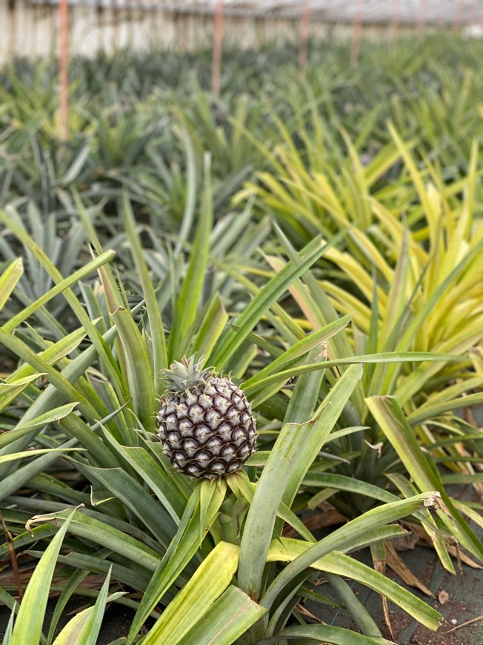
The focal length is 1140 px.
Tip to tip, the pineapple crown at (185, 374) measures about 0.2 ft.
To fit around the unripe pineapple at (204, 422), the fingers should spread 0.4 ft.
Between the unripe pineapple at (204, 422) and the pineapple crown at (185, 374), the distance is 0.2 ft.
